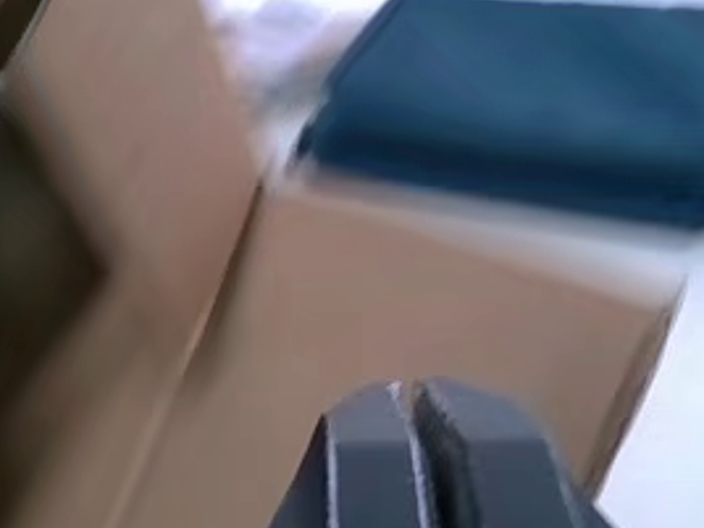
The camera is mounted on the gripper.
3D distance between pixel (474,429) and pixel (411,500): 10 millimeters.
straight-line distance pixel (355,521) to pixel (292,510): 6 millimeters.
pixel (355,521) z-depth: 69 millimeters.
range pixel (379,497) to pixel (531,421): 16 millimeters.
